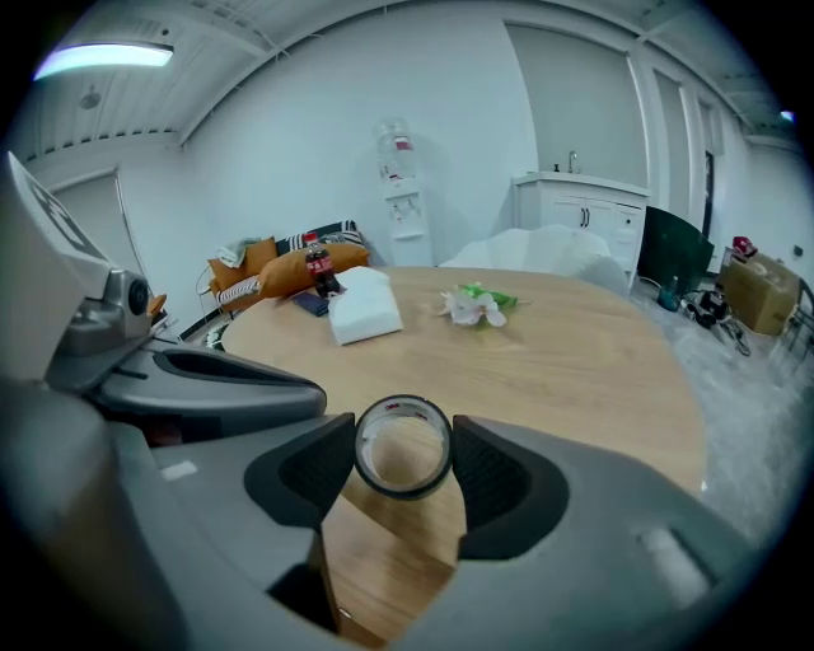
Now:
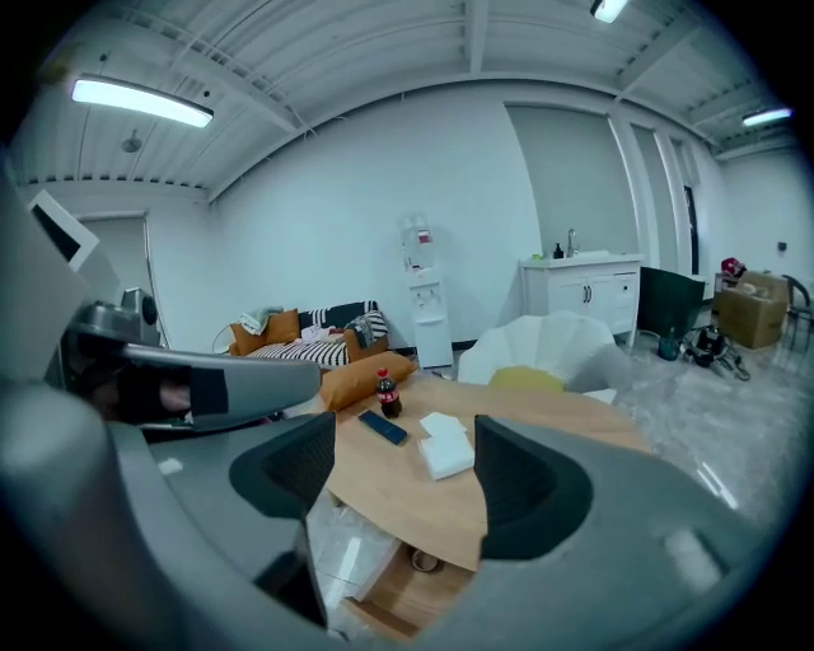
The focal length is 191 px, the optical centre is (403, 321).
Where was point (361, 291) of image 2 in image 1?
[339, 213]
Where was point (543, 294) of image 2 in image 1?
[535, 210]
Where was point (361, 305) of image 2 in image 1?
[339, 226]
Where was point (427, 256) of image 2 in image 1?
[407, 166]
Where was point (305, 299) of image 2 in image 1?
[281, 227]
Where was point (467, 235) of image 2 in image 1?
[454, 147]
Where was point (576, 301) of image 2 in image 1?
[572, 223]
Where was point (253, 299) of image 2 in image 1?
[229, 232]
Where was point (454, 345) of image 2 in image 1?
hidden
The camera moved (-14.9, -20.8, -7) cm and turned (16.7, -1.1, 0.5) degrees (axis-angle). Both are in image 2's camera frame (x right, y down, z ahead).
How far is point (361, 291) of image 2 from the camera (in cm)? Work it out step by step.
Same point in image 1: (339, 213)
Lens distortion: too large to triangulate
Estimated depth ≈ 188.6 cm
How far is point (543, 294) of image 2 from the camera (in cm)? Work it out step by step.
Same point in image 1: (535, 210)
Lens distortion: too large to triangulate
Estimated depth ≈ 120.4 cm
